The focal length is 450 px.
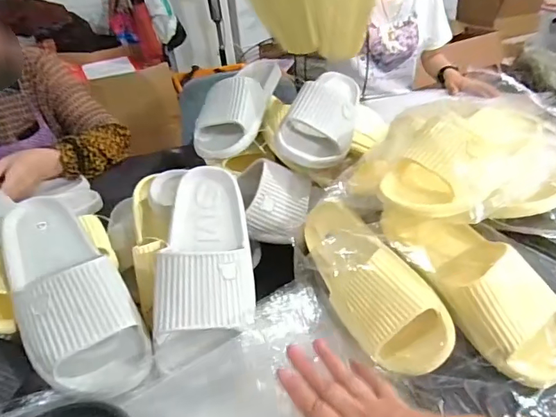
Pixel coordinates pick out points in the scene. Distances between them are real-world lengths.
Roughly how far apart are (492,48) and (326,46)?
5.834 ft

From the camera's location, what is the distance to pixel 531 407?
0.420 m

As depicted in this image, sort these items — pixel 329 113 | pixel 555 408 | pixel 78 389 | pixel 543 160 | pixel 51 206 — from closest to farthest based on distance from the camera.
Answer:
pixel 555 408 → pixel 78 389 → pixel 543 160 → pixel 51 206 → pixel 329 113

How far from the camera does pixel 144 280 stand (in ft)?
1.883

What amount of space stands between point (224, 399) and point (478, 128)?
442mm

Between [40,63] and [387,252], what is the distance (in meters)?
0.899

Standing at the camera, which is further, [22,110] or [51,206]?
[22,110]

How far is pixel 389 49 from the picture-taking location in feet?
4.302

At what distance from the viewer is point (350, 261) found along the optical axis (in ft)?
1.611

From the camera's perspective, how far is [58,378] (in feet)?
1.530

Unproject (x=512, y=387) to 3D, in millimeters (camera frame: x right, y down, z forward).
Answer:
(234, 179, 442)

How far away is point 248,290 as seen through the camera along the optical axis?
524mm

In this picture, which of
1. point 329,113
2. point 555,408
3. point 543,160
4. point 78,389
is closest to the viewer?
point 555,408

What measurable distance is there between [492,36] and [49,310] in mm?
2442

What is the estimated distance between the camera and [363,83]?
4.336 feet

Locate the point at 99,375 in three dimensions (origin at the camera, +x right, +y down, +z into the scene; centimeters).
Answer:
(-18.2, 17.0, 47.2)

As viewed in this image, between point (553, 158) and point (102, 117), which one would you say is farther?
point (102, 117)

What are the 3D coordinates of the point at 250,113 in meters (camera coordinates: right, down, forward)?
(-0.042, -0.148, 0.706)

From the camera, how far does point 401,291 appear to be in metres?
0.468

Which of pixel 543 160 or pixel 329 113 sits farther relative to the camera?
pixel 329 113

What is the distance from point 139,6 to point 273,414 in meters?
2.522

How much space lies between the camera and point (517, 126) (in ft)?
1.836

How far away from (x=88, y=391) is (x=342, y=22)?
682 millimetres
